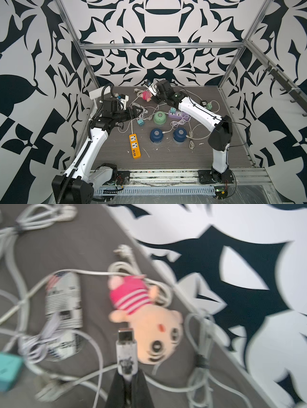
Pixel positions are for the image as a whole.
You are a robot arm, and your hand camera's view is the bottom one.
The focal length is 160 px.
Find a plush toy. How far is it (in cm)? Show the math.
Position in the image: (126, 296)
Endpoints: (116, 276), (171, 353)
Span in pixels = sqrt((171 - 116)^2 + (353 - 276)^2) = 95 px
Physical span: about 17.6 cm
Depth = focal length * physical span / span in pixels = 160 * 17.6 / 95 = 29.6 cm
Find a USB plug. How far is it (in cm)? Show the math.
Position in the image: (125, 345)
Endpoints: (125, 329), (128, 381)
Span in pixels = sqrt((128 - 125)^2 + (381 - 329)^2) = 52 px
Physical span: about 2.5 cm
Depth = focal length * physical span / span in pixels = 160 * 2.5 / 52 = 7.7 cm
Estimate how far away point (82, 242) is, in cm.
40.8
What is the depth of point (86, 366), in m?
0.30
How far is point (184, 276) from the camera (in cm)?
46.4
